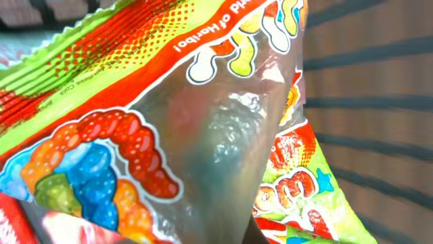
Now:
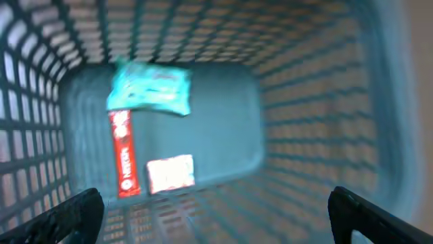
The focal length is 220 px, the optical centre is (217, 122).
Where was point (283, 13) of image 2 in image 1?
out of view
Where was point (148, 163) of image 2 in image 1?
[48, 220]
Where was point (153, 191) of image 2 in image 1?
out of view
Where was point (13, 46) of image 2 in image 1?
out of view
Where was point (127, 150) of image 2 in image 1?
out of view
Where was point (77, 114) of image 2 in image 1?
out of view
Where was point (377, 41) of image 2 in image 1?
out of view
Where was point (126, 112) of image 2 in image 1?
out of view
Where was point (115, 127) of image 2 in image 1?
out of view
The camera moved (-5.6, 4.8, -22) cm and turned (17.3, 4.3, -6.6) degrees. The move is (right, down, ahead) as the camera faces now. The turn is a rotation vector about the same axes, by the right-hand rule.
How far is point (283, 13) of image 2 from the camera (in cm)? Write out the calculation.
In image 1: out of view, so can't triangulate
Depth: about 29.3 cm
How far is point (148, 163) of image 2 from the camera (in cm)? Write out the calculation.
In image 1: (48, 220)
Lens distortion: small
Without the rotation = (48, 220) rotated by (-17.3, -4.3, 6.6) degrees = (-38, 298)
Shift in x = -38 - 148 = -186 px
Pixels from centre = -38 - 217 = -255 px
Depth = (focal length * move right - pixels from centre * move ahead) / shift = (220 * (-5.6) - (-255) * (-22)) / (-186) = (-1232 - 5610) / (-186) = -6842 / (-186) = 36.8 cm
